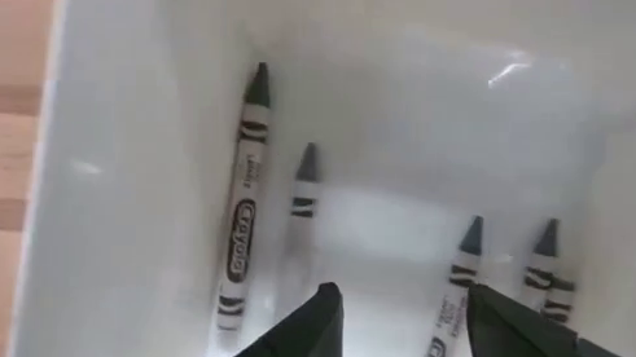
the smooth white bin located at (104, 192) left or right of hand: left
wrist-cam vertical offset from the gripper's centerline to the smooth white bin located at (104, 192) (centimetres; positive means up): 3.3
